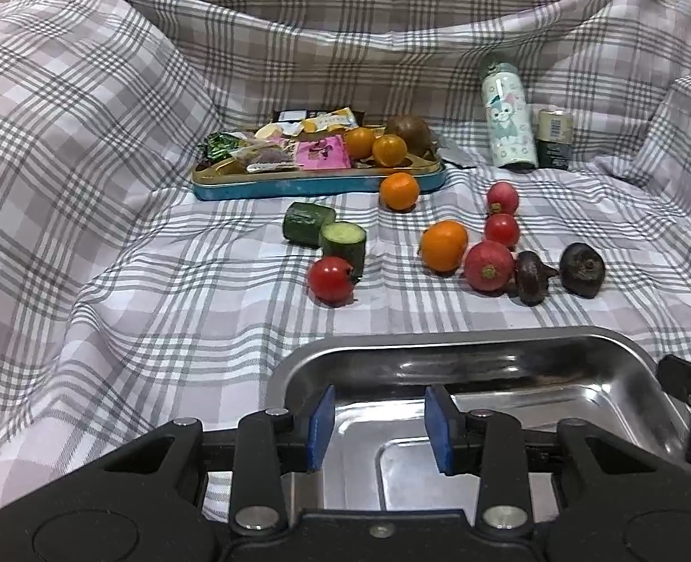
distance camera the red tomato located at (330, 280)
(in centimetres) A rough figure will do. Say it as you would aloud.
thirty centimetres
So how much further back is the small can located at (555, 139) than the blue tin tray located at (317, 187), then? (in centimetres) A rough figure will do. Say it as you would aloud.
eight centimetres
From where this photo was taken, how far away is the upright cucumber chunk located at (345, 242)? (in centimetres) A rough figure will do. Say it as you would aloud.
thirty-two centimetres
Quick one: the steel tray located at (627, 356) or the large radish located at (489, 267), which is farther out from the camera?
the large radish
Between the brown fruit located at (408, 132) and the small radish located at (501, 197), what's closest to the camera?
the small radish
How far is the small tomato located at (501, 229) from where the picture was taken? (in centimetres) A rough figure will do. Say it as you would aloud.
thirty-six centimetres
